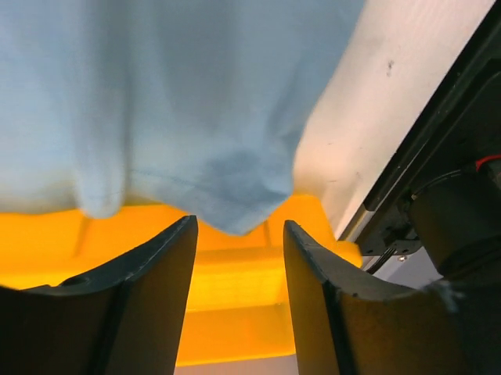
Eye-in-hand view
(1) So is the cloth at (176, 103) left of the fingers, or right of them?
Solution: Left, as far as I can tell.
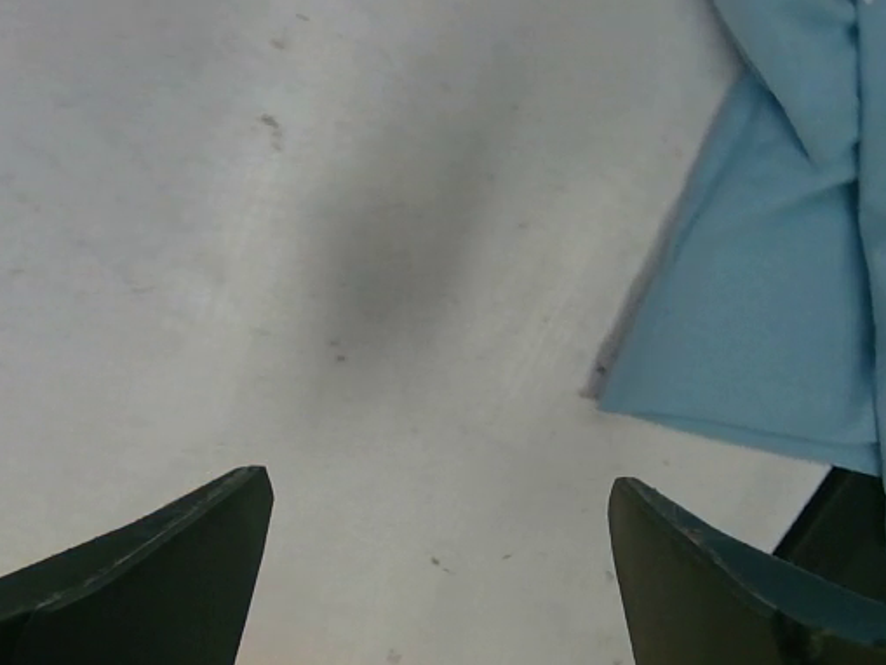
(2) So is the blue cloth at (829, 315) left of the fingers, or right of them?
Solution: Right, as far as I can tell.
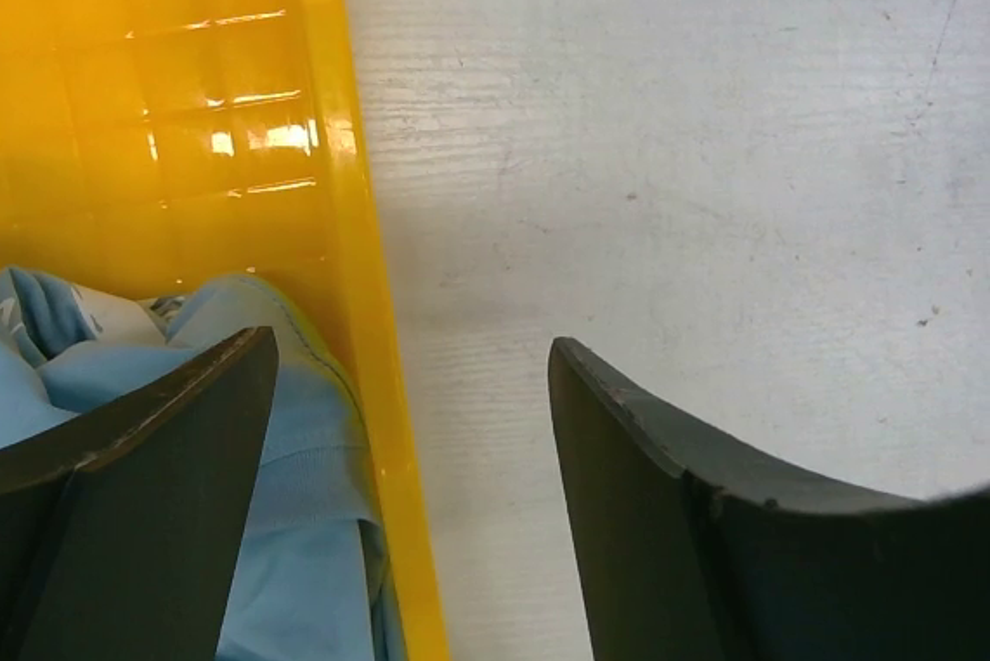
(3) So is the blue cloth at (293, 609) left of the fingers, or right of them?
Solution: Left, as far as I can tell.
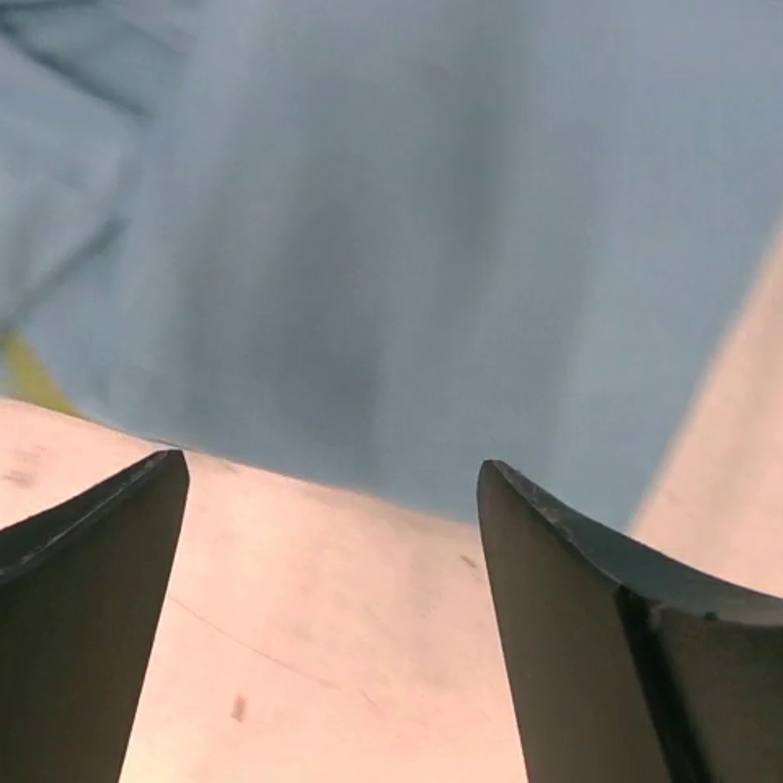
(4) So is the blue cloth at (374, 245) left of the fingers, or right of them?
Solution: Right, as far as I can tell.
